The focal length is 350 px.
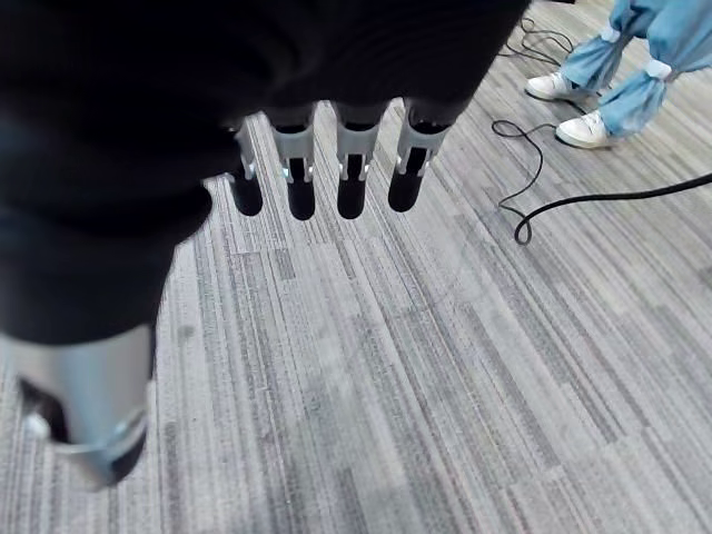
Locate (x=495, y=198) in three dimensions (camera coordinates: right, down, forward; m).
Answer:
(0.393, -0.236, 0.932)

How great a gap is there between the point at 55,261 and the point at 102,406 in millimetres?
42

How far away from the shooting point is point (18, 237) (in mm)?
62

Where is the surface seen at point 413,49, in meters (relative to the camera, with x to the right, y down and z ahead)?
(0.014, -0.050, 0.073)

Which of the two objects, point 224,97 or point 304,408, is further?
point 304,408

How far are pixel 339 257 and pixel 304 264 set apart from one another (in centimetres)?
8.0

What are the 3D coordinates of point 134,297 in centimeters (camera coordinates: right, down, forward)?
(-4.8, 0.2, 7.9)

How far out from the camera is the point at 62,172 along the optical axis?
0.193 feet

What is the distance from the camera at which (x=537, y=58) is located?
143.8 centimetres

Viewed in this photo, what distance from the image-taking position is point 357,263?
2.459 feet

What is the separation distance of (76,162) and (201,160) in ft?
0.07

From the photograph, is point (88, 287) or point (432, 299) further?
point (432, 299)

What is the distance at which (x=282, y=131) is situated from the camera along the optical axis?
141 mm

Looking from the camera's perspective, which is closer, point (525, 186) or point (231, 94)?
point (231, 94)

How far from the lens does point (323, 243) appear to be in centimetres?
76.1

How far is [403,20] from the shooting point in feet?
0.22

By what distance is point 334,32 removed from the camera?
0.07 m

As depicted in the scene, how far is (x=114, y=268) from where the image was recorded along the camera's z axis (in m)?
0.07

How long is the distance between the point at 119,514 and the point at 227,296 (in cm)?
34.7

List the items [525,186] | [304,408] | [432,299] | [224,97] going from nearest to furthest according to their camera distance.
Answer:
[224,97] < [304,408] < [432,299] < [525,186]

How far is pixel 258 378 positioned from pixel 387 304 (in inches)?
11.30

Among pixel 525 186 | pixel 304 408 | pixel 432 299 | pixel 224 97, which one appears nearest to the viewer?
pixel 224 97
